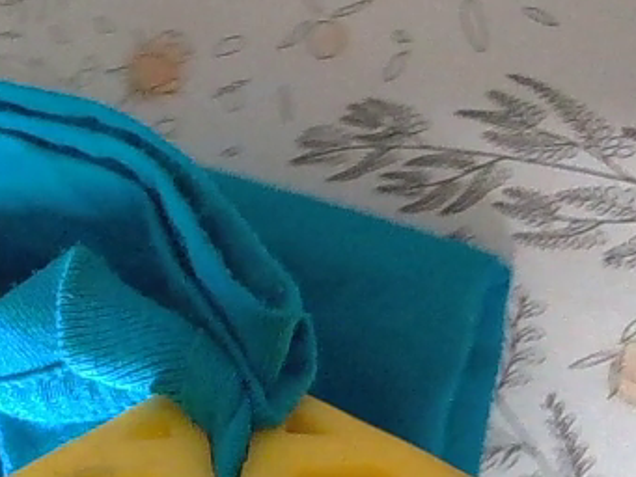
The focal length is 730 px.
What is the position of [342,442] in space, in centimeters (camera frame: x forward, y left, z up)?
(8.0, -0.2, -2.1)

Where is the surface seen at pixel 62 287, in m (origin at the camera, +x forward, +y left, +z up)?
(0.086, 0.031, -0.006)

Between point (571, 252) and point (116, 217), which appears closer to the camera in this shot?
point (116, 217)

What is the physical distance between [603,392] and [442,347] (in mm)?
47

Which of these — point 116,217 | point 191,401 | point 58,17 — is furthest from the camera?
point 58,17

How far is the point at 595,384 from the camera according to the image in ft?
0.551

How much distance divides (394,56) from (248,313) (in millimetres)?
104

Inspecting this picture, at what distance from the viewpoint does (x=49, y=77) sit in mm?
202

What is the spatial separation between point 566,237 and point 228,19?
3.77 inches

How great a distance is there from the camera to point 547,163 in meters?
0.165

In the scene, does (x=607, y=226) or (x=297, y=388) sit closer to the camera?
(x=297, y=388)

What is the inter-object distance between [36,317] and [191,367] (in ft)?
0.074

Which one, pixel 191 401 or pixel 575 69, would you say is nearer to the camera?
pixel 191 401

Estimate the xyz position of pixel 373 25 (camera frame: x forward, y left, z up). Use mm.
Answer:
(172, -13, 51)

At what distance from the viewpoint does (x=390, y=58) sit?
172 millimetres

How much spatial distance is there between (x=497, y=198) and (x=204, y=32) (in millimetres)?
84

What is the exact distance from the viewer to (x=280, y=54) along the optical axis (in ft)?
0.591

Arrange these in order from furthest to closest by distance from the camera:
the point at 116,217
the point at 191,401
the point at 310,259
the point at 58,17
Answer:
1. the point at 58,17
2. the point at 310,259
3. the point at 116,217
4. the point at 191,401

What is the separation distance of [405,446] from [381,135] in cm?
10.6

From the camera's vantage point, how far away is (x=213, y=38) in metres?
0.185

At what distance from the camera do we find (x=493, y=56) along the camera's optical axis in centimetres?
16.5

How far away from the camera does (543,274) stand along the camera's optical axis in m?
0.168

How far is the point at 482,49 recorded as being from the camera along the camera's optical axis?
0.166 meters
